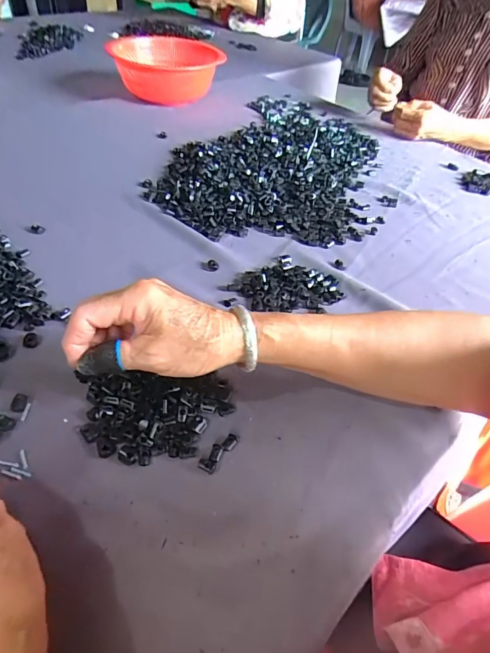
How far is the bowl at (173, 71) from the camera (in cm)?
87.1
